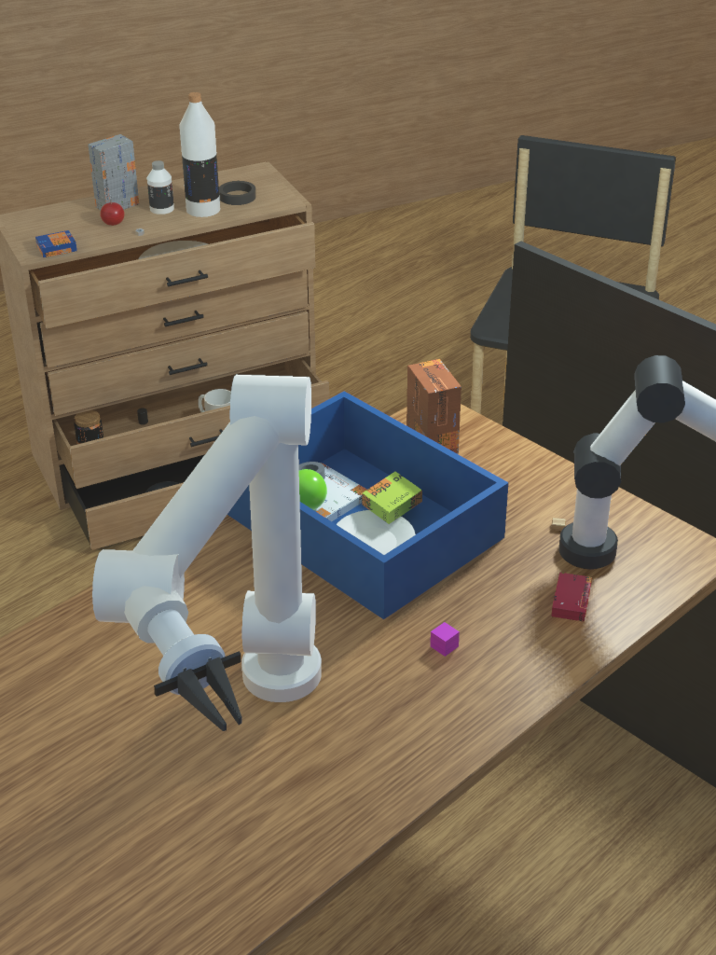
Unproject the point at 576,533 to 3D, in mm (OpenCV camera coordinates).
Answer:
(370, 95, 2464)

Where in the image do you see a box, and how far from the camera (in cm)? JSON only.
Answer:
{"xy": [571, 597], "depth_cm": 238.1}

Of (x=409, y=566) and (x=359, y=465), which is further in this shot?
(x=359, y=465)

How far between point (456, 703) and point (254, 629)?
0.33 meters

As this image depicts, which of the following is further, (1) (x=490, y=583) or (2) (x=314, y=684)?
(1) (x=490, y=583)

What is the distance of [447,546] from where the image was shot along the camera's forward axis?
7.917ft

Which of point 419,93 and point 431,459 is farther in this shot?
point 419,93

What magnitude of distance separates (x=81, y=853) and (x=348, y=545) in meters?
0.65

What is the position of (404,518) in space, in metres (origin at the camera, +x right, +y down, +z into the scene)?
(0.082, 0.072, 2.580)

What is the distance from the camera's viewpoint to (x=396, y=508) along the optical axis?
253.1 cm

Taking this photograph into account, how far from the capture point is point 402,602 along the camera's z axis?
94.06 inches

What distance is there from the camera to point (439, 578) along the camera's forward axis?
2441 mm

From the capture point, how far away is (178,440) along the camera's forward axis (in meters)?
3.85

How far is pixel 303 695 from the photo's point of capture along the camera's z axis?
2222 mm

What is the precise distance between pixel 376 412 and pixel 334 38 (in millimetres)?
2735

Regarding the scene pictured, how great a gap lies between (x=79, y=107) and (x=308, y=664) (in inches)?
119.04

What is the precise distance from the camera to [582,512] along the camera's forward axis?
2.43 metres

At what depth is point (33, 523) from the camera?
12.936ft
